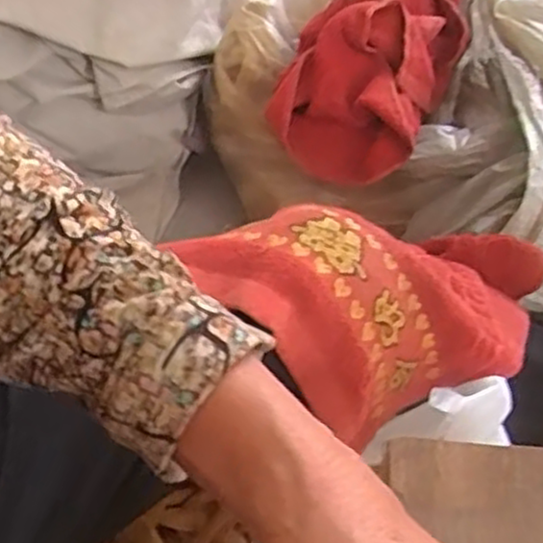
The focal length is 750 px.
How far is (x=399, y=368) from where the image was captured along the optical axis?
50.5 centimetres

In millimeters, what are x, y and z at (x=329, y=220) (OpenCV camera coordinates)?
(36, -32, 480)

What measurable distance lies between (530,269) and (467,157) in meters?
0.123

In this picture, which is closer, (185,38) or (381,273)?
(381,273)

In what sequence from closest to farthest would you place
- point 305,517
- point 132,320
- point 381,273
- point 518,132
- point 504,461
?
point 305,517 → point 132,320 → point 504,461 → point 381,273 → point 518,132

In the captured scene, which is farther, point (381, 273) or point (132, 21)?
point (132, 21)

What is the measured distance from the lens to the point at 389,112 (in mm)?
682

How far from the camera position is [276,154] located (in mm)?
745

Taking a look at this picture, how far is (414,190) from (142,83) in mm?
284

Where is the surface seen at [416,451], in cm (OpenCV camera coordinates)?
(7.2, 8.9, 37.6)

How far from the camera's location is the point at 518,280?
614 millimetres

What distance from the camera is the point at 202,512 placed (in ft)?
1.959

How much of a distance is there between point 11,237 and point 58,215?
0.063 feet

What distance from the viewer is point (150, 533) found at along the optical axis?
0.563 m

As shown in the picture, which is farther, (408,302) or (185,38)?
(185,38)

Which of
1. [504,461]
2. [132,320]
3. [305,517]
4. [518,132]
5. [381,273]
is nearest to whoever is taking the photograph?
[305,517]

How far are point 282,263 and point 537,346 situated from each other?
254 mm

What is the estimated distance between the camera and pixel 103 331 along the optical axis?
26.5 centimetres

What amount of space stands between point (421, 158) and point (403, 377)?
0.255m

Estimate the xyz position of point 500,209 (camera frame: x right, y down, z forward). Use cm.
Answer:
(19.7, -5.4, 66.2)

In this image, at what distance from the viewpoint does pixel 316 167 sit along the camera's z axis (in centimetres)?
72.5

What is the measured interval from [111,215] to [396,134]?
440 mm

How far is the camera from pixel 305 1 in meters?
0.781
